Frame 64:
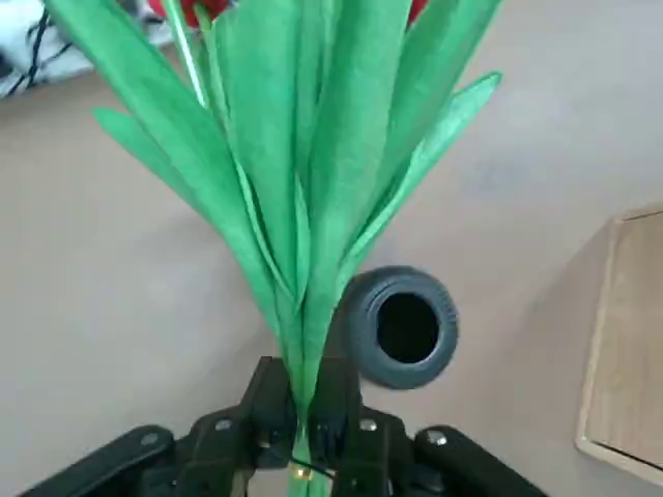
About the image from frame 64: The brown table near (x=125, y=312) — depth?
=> about 43.3 centimetres
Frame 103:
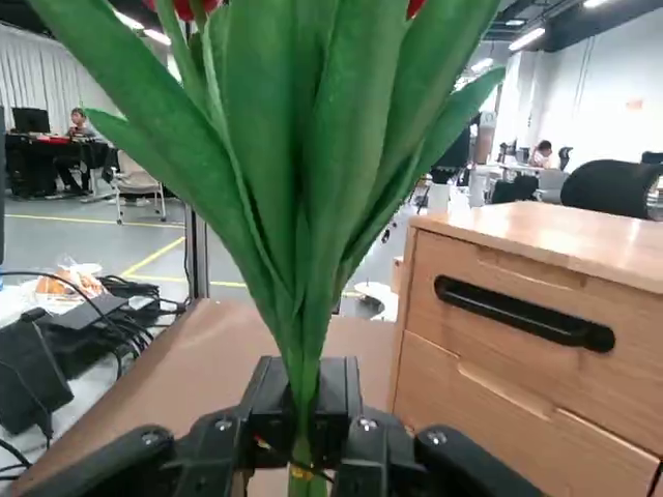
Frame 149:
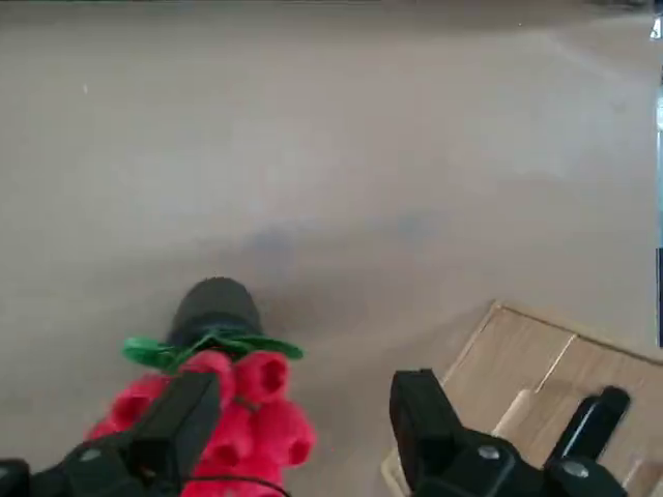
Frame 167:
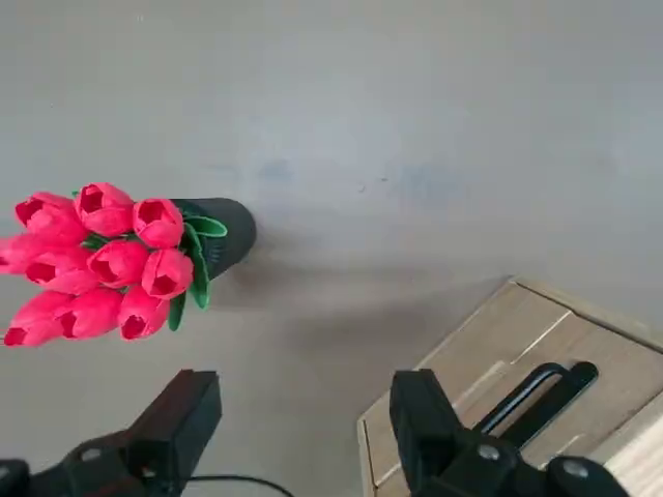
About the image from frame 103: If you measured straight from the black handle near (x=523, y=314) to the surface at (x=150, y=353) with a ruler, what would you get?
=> about 65.2 centimetres
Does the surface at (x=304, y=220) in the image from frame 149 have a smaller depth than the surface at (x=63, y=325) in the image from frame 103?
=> yes
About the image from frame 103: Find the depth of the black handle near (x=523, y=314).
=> about 41.6 centimetres
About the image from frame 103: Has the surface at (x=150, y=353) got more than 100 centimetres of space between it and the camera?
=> no
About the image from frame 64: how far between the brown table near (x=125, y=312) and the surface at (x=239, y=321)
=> about 12.2 centimetres
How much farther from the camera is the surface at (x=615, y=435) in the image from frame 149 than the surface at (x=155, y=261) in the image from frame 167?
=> 13.1 centimetres
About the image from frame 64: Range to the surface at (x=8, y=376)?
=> about 40.3 centimetres
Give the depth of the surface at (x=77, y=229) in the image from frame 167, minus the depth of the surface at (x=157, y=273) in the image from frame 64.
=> -18.4 centimetres
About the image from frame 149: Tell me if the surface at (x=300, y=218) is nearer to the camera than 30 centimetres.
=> no
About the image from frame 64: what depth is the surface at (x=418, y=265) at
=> about 51.2 centimetres
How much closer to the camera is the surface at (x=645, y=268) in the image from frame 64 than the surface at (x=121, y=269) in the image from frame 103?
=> 274.5 centimetres
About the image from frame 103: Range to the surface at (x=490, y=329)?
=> about 47.5 centimetres
